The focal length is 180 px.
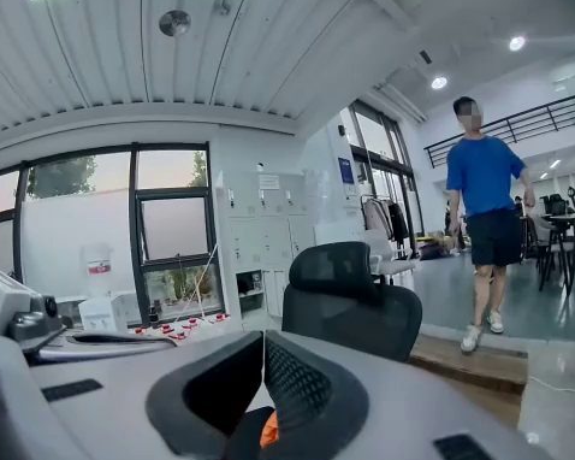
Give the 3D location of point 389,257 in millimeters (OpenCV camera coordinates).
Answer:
(1389, 349, 2332)

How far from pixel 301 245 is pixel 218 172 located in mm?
1266

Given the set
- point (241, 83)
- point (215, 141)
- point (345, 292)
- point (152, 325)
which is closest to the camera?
point (345, 292)

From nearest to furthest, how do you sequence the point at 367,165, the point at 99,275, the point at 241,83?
the point at 99,275
the point at 241,83
the point at 367,165

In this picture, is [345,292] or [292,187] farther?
[292,187]

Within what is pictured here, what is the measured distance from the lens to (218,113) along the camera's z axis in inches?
75.76

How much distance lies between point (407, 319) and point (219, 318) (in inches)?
65.68

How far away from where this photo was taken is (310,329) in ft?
1.94

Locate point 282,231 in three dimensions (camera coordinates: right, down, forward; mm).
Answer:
(-51, 16, 1728)

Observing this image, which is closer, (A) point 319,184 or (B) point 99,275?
(B) point 99,275

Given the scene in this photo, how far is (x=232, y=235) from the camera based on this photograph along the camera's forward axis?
1495 mm

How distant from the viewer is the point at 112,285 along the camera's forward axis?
3.641 ft

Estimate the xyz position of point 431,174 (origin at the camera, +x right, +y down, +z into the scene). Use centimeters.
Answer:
(400.0, -159.2, 438.1)

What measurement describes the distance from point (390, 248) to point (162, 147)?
331.2 centimetres

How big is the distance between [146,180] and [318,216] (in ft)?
7.12

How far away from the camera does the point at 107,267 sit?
108.5 cm

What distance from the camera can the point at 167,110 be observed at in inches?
63.90

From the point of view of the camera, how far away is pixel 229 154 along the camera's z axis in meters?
2.07

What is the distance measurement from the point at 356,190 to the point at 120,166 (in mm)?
3478

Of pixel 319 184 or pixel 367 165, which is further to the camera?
pixel 367 165

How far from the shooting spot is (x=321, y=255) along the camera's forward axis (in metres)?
0.61

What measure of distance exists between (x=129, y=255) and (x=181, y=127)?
1.60 meters

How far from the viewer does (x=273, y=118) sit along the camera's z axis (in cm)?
232.1
